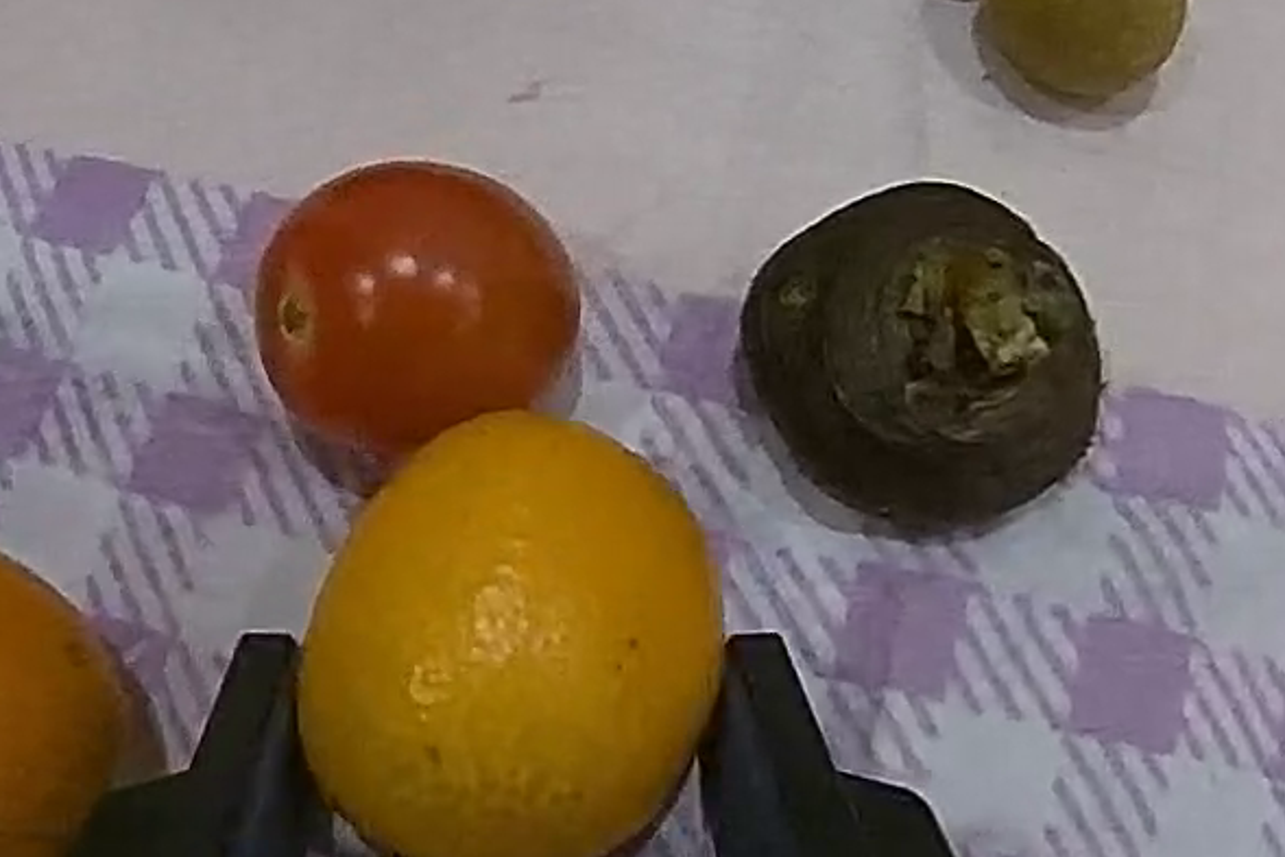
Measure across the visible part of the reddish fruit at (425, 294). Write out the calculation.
Physical span ≈ 3.0 cm
Edges: (262, 359), (558, 242)
Apparent span = √((558 - 262)² + (359 - 242)²) = 318 px
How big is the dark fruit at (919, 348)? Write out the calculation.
Physical span ≈ 3.4 cm
Edges: (841, 210), (1012, 510)
Apparent span = √((1012 - 841)² + (510 - 210)²) = 345 px
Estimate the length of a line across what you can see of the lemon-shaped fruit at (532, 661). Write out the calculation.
Physical span ≈ 3.3 cm
Edges: (331, 570), (698, 737)
Apparent span = √((698 - 331)² + (737 - 570)²) = 403 px
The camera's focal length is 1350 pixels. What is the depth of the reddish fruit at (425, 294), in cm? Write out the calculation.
Distance = focal length · physical span / apparent span = 1350 · 3.0 / 318 = 12.7 cm
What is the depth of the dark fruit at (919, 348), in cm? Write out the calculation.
Distance = focal length · physical span / apparent span = 1350 · 3.4 / 345 = 13.3 cm
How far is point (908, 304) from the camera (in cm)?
12.3
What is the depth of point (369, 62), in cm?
16.4
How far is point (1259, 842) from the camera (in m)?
0.115
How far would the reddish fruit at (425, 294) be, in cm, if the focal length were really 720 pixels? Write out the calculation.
Distance = focal length · physical span / apparent span = 720 · 3.0 / 318 = 6.8 cm
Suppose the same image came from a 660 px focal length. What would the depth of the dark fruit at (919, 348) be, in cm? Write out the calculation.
Distance = focal length · physical span / apparent span = 660 · 3.4 / 345 = 6.5 cm
